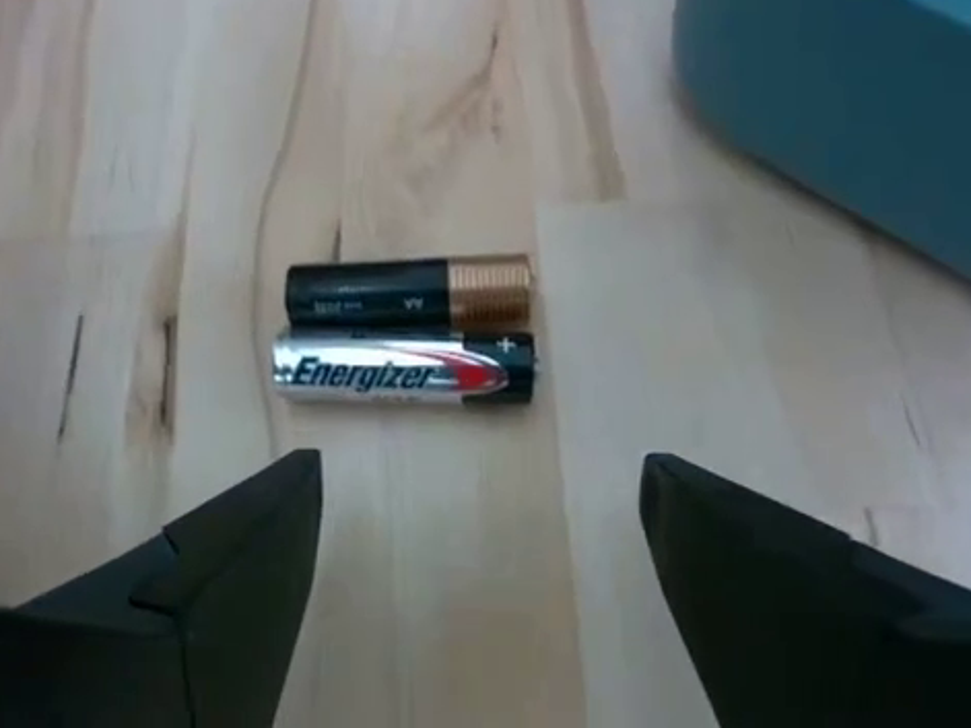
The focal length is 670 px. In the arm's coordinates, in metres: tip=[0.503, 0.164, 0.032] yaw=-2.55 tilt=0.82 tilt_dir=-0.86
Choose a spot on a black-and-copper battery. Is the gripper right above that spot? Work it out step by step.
Black-and-copper battery: at (464, 293)
Going straight down, the gripper lands at: (489, 506)
Error right in the image ≈ -0.002 m
Error up in the image ≈ 0.038 m
Image right, in the arm's axes = (cos(yaw), sin(yaw)) = (cos(-2.55), sin(-2.55)) = (-0.830, -0.558)
Image up, in the arm's axes = (-sin(yaw), cos(yaw)) = (0.558, -0.830)
Move = error right * image right + error up * image up = -0.002 * (-0.830, -0.558) + 0.038 * (0.558, -0.830) = (0.023, -0.030) m
Target = tip + move = (0.503, 0.164) + (0.023, -0.030) = (0.526, 0.134) m
Distance to move = sqrt(0.023^2 + (-0.030)^2) = 0.038 m
Lined up (within 0.02 m)? 0.038 >= 0.02, so no
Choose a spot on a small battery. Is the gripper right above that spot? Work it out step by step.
Small battery: at (337, 366)
Going straight down, the gripper lands at: (489, 506)
Error right in the image ≈ -0.027 m
Error up in the image ≈ 0.024 m
Image right, in the arm's axes = (cos(yaw), sin(yaw)) = (cos(-2.55), sin(-2.55)) = (-0.830, -0.558)
Image up, in the arm's axes = (-sin(yaw), cos(yaw)) = (0.558, -0.830)
Move = error right * image right + error up * image up = -0.027 * (-0.830, -0.558) + 0.024 * (0.558, -0.830) = (0.036, -0.005) m
Target = tip + move = (0.503, 0.164) + (0.036, -0.005) = (0.539, 0.159) m
Distance to move = sqrt(0.036^2 + (-0.005)^2) = 0.036 m
Lined up (within 0.02 m)? 0.036 >= 0.02, so no
